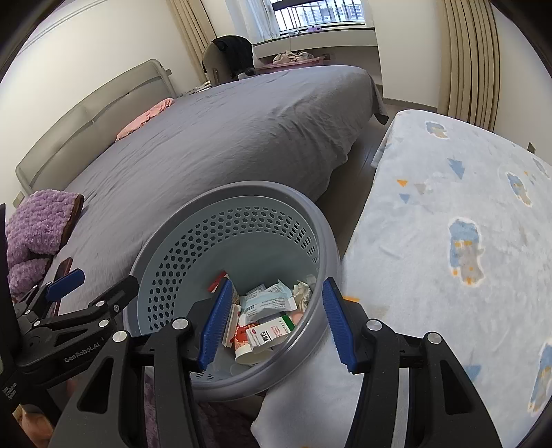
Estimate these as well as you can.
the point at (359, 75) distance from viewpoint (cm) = 69.3
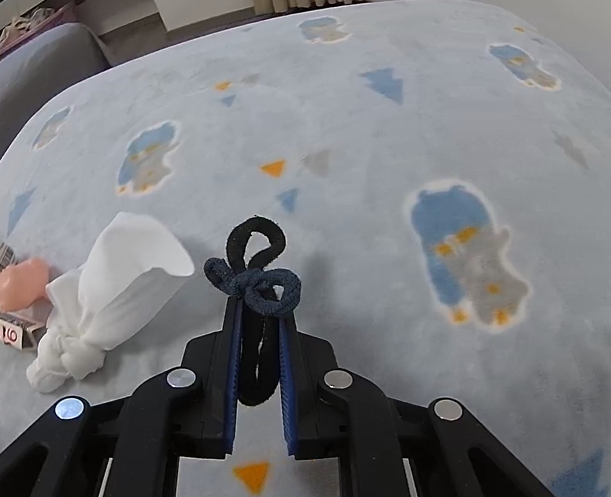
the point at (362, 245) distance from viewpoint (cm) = 17.9
